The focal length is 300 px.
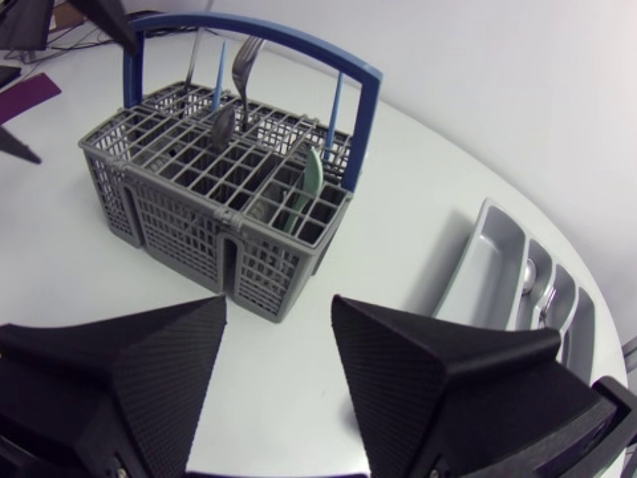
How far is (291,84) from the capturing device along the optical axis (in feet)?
1.999

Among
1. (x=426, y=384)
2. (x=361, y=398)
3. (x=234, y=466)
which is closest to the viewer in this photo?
(x=426, y=384)

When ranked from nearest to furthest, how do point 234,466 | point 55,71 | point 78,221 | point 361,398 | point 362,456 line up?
point 361,398
point 234,466
point 362,456
point 78,221
point 55,71

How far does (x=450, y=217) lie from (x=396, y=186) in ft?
0.325

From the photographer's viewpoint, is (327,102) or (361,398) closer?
(361,398)

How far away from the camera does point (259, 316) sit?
0.267 m

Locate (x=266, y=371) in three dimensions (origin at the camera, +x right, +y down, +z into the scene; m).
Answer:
(-0.042, 0.113, 0.237)

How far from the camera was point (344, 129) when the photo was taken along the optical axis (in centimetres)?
52.5

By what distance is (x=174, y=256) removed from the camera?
248mm

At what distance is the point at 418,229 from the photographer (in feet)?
1.315

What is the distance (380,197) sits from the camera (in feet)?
1.386

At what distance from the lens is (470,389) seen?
4.8 centimetres

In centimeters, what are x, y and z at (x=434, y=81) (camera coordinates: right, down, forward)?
(27.4, -34.9, 58.4)

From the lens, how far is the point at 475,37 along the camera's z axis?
46.8 cm

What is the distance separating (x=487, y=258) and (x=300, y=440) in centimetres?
35.3

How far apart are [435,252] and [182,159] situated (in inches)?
12.71

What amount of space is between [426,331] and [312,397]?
0.647 feet

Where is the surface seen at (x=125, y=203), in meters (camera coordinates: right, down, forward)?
(-0.163, -0.029, 0.217)

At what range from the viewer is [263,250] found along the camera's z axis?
19.4 centimetres

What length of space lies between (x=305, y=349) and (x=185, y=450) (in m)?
0.189

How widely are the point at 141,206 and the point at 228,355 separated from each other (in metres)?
0.145

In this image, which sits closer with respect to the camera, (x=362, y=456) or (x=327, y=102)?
(x=362, y=456)

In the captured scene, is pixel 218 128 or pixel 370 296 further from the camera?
pixel 370 296
